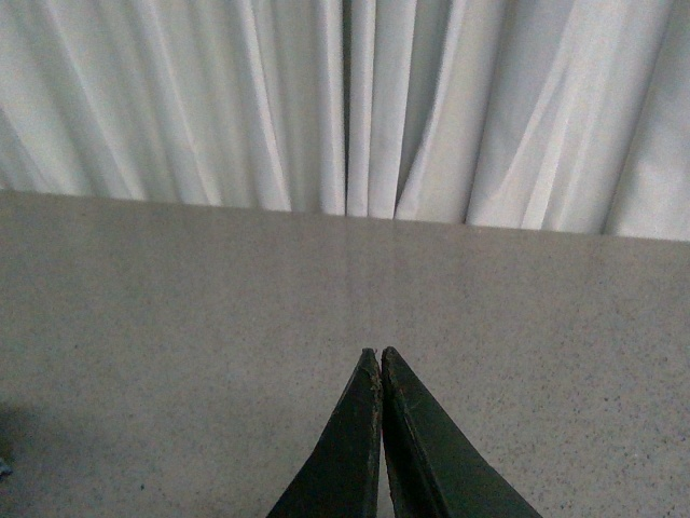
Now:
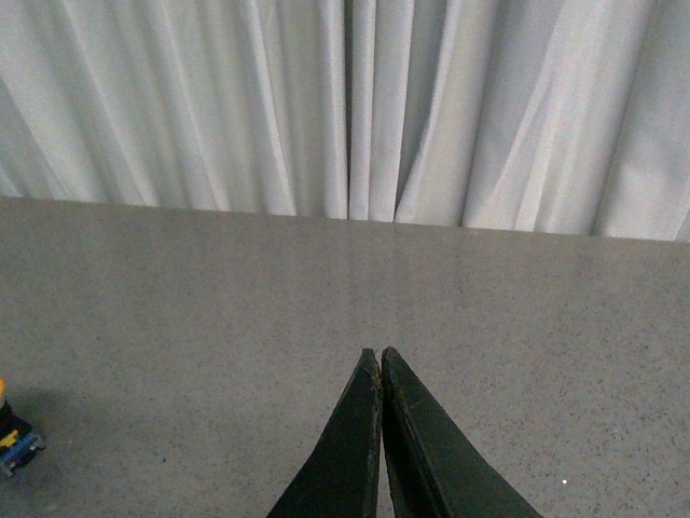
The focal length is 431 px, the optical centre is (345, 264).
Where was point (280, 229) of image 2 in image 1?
[274, 226]
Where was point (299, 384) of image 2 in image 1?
[291, 399]
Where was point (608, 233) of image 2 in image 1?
[621, 233]
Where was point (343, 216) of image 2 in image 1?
[340, 212]
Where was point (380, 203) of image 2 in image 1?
[379, 199]
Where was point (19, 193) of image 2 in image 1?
[1, 186]
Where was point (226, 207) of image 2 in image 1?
[218, 202]
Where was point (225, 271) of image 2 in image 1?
[215, 272]
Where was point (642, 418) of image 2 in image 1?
[664, 440]
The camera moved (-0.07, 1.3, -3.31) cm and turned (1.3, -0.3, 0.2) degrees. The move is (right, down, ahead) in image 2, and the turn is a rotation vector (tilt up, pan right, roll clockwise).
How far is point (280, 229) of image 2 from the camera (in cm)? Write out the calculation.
Match in image 1: (274, 226)
Lens distortion: small
With the camera's turn undone = (274, 226) rotated by (-1.3, 0.3, -0.2) degrees = (276, 236)
Disparity in y = 236 - 229 = 7 px, too small to triangulate
Depth by eye: about 66.9 cm
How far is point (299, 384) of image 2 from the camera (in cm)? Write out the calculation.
Match in image 1: (291, 399)
Lens distortion: small
With the camera's turn undone = (291, 399) rotated by (-1.3, 0.3, -0.2) degrees = (293, 410)
Disparity in y = 410 - 384 = 26 px
Pixels from centre = 410 - 264 = 146 px
Depth = (focal length * move down - pixels from centre * move ahead) / disparity = (431 * 1.3 - 146 * (-3.31)) / 26 = (560.3 - (-483.26)) / 26 = 1043.56 / 26 = 40.1 cm
